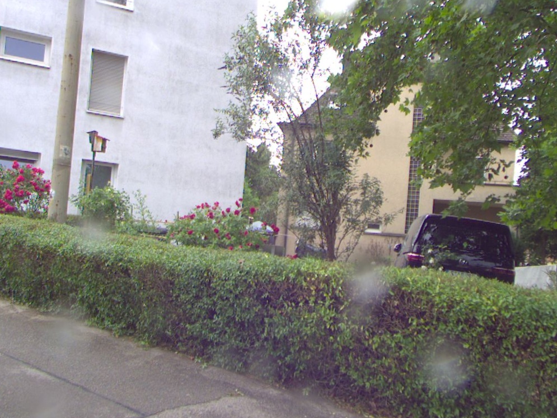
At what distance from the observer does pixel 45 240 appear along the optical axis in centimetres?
661

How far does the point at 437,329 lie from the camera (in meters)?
3.92

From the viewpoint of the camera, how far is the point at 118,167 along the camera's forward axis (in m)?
14.2

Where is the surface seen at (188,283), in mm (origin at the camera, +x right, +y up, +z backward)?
(-860, -687, -5198)

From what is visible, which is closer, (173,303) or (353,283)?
(353,283)

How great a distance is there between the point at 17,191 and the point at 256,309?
632 centimetres

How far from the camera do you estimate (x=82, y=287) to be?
20.4 feet

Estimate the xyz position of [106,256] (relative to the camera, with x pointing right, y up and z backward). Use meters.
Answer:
(-1.88, -0.50, -5.96)

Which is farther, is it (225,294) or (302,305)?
(225,294)

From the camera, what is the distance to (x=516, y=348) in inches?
142

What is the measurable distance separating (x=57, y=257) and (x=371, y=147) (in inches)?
191

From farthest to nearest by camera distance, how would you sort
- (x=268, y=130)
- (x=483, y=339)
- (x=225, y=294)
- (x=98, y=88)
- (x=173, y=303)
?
(x=98, y=88)
(x=268, y=130)
(x=173, y=303)
(x=225, y=294)
(x=483, y=339)

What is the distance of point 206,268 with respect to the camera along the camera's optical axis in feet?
16.9

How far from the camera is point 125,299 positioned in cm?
595

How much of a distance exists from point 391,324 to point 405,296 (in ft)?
0.76

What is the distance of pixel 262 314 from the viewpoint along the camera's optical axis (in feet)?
15.6

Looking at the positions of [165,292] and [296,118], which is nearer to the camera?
[165,292]

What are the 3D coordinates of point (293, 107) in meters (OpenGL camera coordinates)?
(0.20, 1.32, -7.57)

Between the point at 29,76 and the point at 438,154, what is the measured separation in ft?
31.7

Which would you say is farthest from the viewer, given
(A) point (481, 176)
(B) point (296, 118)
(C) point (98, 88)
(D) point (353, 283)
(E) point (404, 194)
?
(E) point (404, 194)

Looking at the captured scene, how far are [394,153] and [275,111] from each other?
2016 centimetres

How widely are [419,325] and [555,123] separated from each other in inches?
144

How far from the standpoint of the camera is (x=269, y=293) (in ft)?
15.8
